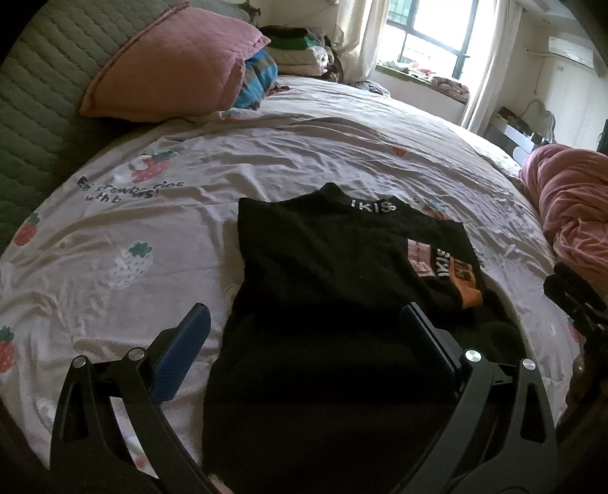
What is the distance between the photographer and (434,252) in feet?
1.04

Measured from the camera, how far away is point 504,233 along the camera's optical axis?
1.387 ft

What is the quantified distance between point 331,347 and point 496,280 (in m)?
0.34

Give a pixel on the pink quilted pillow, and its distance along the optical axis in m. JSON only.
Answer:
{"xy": [171, 65], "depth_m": 0.395}

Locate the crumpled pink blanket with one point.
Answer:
[570, 213]

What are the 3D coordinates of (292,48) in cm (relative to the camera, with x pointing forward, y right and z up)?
(124.1, -7.6, 137.9)

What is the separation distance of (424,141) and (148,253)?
3.073 feet

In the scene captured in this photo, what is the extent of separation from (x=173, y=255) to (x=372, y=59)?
8.431 ft

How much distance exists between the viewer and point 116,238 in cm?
25.5

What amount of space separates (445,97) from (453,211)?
8.886ft

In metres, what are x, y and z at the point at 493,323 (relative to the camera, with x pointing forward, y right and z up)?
(0.240, 0.272, -0.116)

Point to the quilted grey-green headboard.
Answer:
(42, 87)

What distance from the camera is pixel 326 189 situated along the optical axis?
1.220 ft

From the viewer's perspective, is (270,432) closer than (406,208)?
Yes

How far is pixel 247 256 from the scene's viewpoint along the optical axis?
10.12 inches

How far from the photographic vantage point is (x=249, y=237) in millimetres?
276

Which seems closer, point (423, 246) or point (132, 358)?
point (132, 358)

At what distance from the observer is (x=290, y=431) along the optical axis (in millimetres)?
139

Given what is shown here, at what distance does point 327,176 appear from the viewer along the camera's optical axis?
430 mm

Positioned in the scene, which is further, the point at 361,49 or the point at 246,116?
the point at 361,49
